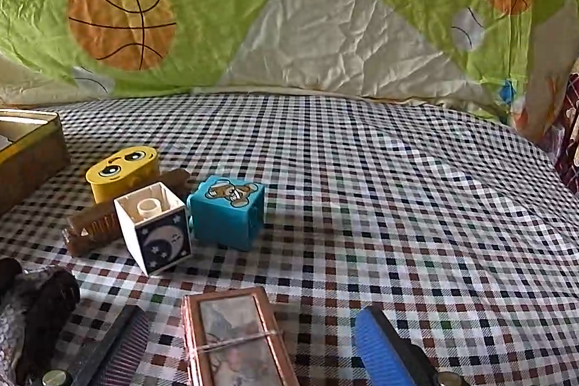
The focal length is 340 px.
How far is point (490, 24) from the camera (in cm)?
33.5
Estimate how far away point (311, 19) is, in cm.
36.9
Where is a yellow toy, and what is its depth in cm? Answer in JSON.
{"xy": [128, 167], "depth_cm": 23.3}
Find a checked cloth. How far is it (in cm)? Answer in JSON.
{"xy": [431, 215], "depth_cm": 23.8}
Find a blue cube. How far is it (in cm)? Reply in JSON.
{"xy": [226, 207], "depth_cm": 19.4}
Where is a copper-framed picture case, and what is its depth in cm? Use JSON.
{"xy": [244, 381], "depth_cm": 12.3}
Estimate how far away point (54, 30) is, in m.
0.36
